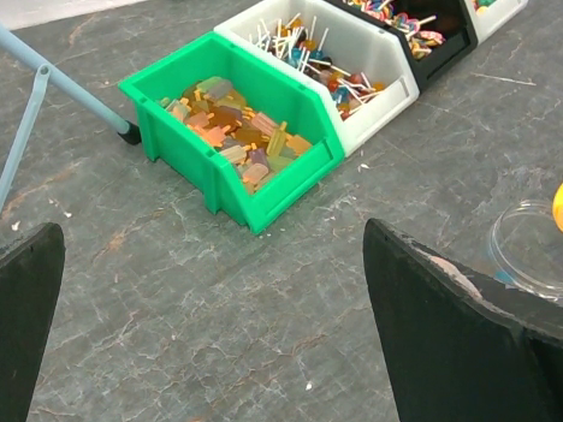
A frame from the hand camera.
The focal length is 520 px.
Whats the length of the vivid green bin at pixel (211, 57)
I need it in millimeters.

I make the vivid green bin at pixel (211, 57) about 184 mm.

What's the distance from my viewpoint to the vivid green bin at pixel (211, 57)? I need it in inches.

Looks like 20.8 in.

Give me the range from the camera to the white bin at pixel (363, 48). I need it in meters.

Maybe 0.539 m.

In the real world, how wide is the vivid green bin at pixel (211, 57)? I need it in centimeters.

Somewhere near 13.0 cm.

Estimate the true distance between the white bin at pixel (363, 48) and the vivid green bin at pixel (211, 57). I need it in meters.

Somewhere around 0.159 m.

